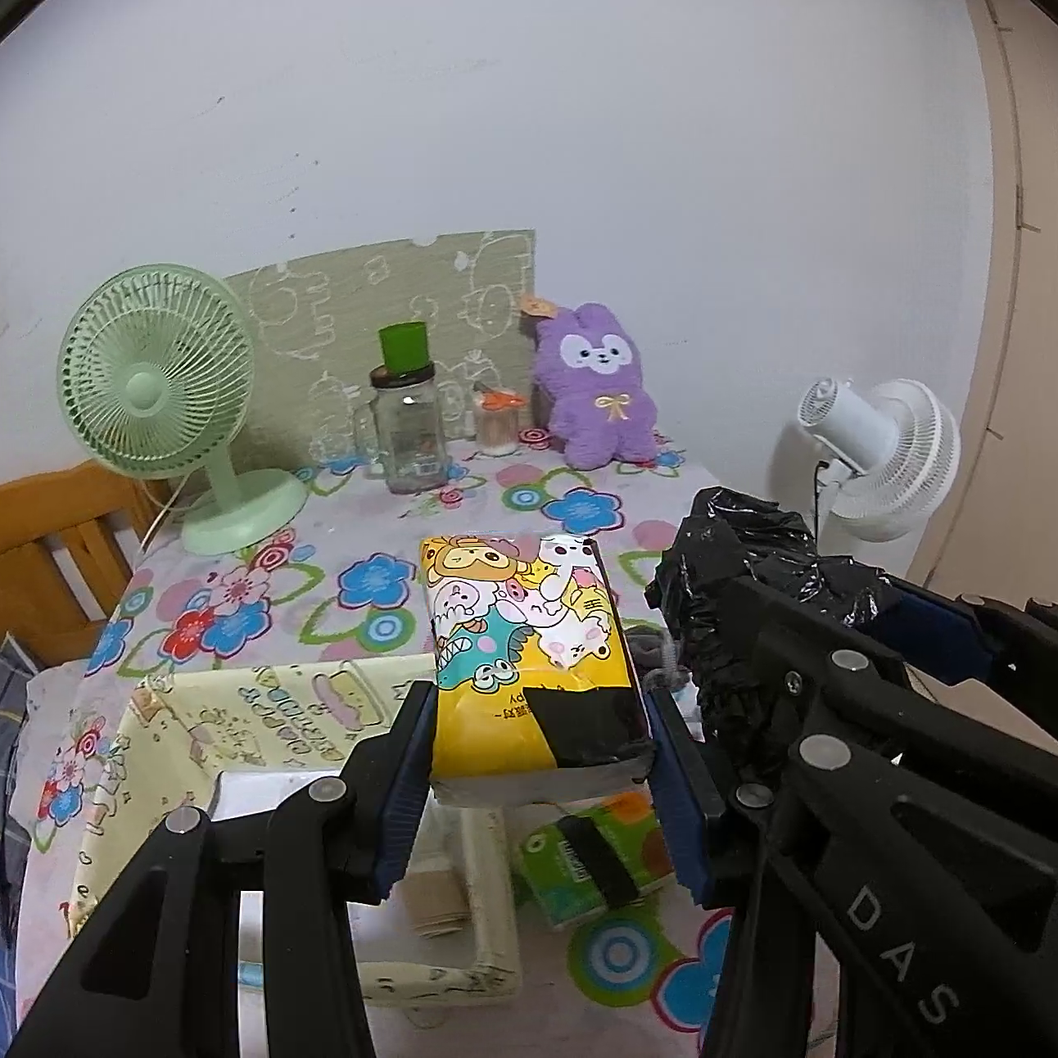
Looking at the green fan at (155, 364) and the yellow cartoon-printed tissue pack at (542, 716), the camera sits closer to the yellow cartoon-printed tissue pack.
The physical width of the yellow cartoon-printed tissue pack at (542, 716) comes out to 1.7 inches.
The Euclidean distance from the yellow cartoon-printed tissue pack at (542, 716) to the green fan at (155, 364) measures 17.5 inches.
